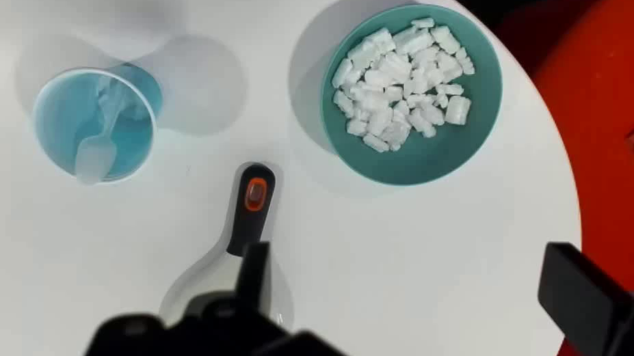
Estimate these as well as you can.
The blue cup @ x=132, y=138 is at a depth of 0.500 m.
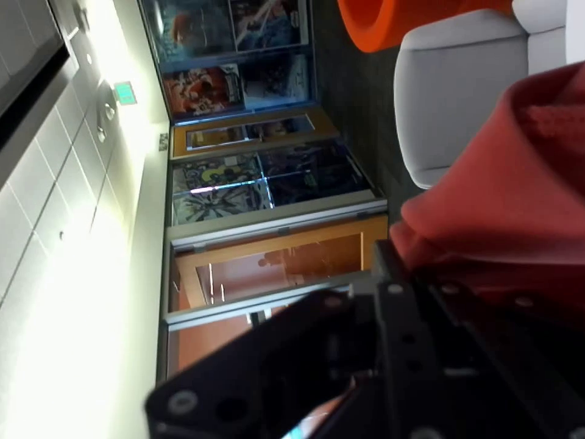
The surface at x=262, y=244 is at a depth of 3.849 m.
